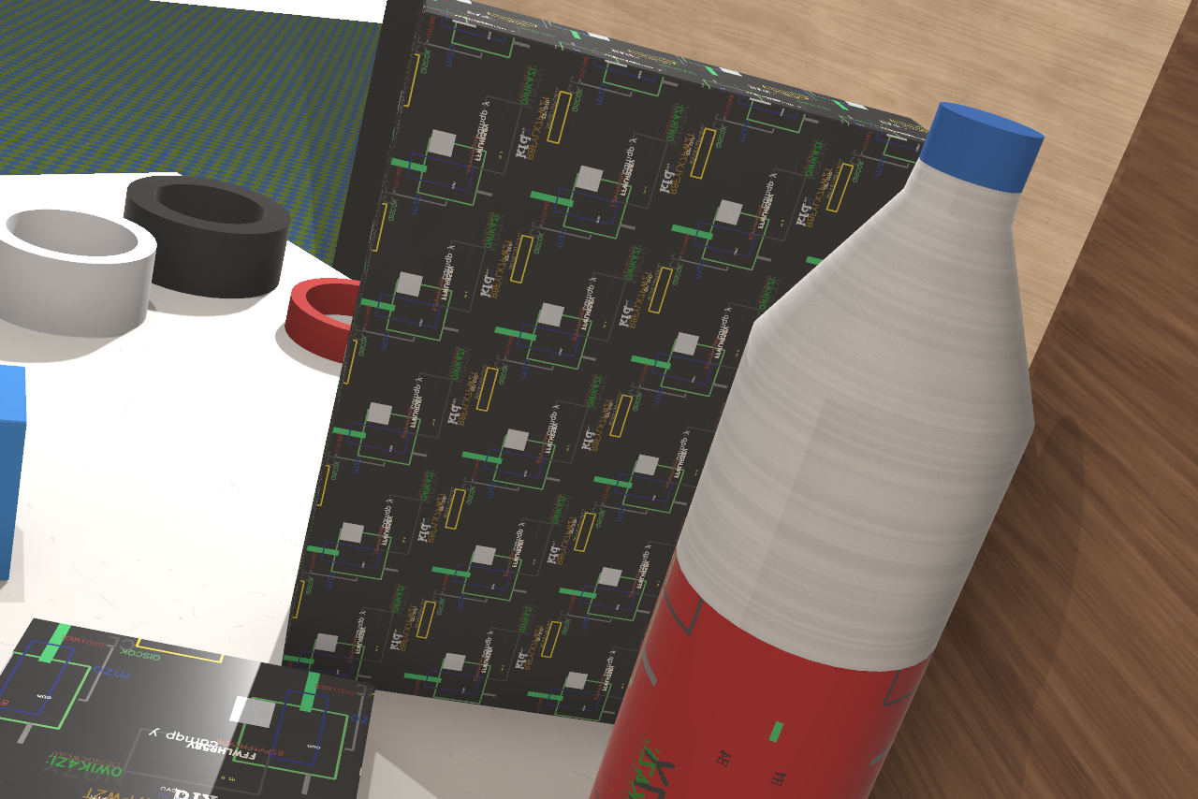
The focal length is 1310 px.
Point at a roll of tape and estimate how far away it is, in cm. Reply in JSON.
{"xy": [207, 244], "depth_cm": 87.6}
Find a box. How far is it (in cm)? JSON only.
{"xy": [555, 348], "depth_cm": 50.4}
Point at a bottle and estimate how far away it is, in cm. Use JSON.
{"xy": [842, 496], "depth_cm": 36.2}
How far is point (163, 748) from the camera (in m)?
0.46
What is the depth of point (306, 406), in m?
0.79
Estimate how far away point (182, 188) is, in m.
0.94
